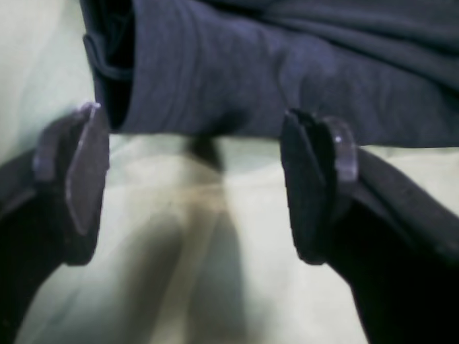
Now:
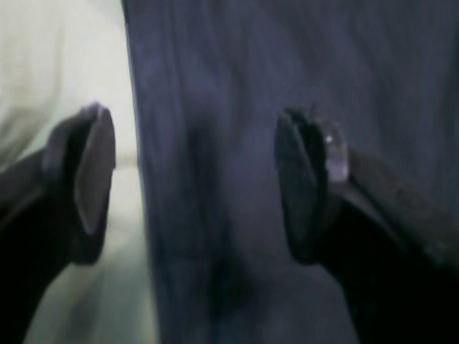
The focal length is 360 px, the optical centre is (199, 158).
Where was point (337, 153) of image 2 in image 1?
on the gripper
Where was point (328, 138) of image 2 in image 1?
on the gripper
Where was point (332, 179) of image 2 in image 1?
on the gripper
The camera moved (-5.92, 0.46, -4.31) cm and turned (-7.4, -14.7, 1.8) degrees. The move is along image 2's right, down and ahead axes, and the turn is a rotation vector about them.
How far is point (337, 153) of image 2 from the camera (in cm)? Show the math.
In image 1: it moves with the camera, so can't triangulate
Estimated depth ≈ 7.5 cm
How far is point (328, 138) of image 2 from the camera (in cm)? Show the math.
In image 1: it moves with the camera, so can't triangulate
Estimated depth ≈ 7.7 cm
